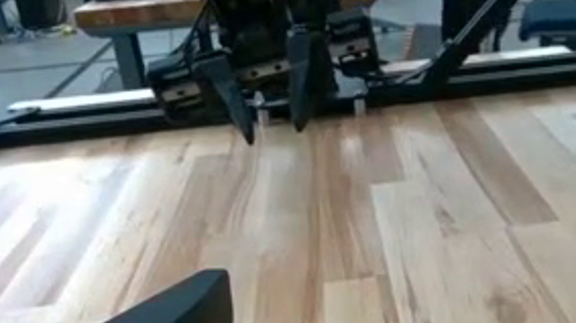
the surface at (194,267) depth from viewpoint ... 48.8cm.
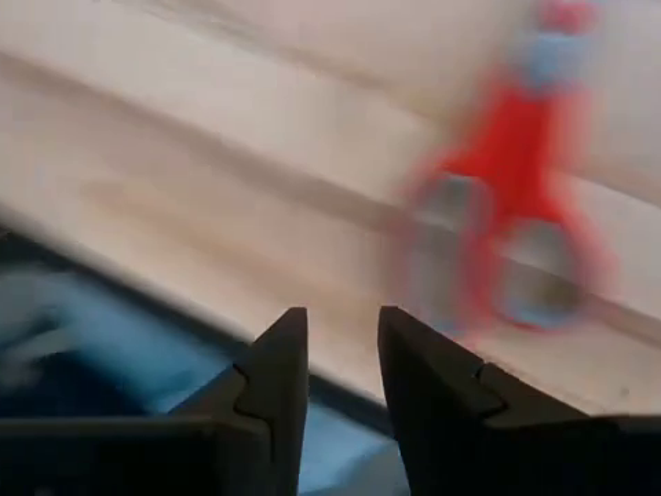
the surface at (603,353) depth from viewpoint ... 17.3cm.
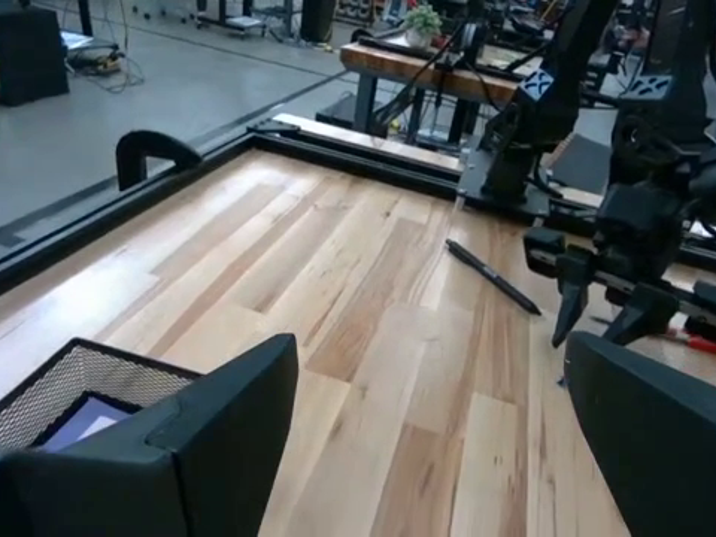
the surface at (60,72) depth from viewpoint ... 329.5cm.
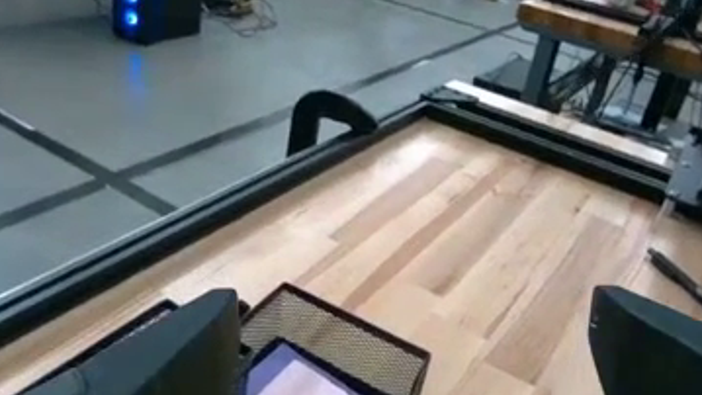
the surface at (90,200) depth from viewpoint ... 214.0cm.
